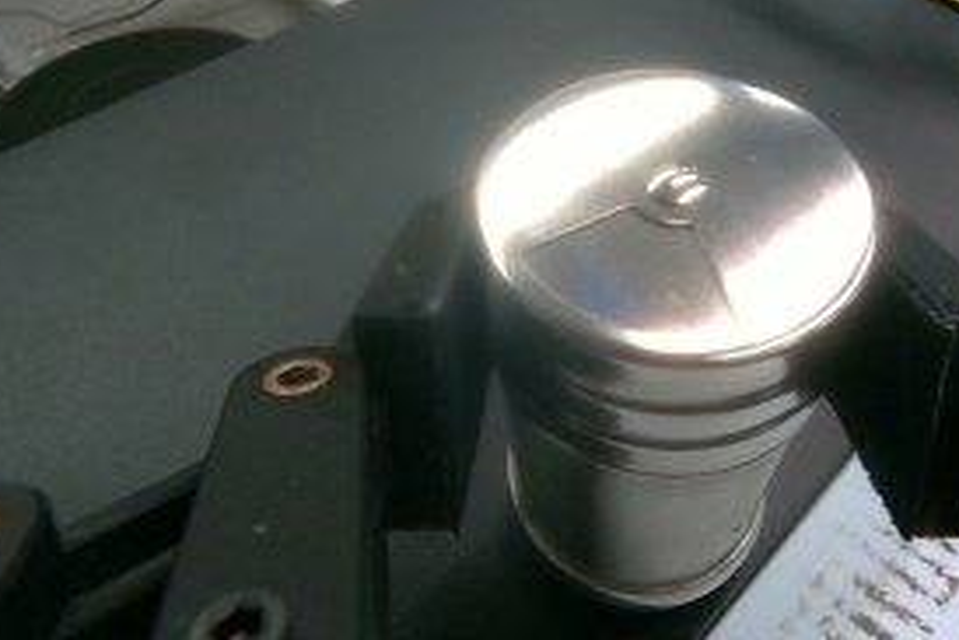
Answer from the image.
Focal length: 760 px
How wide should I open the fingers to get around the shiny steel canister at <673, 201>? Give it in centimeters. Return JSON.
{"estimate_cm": 2.9}
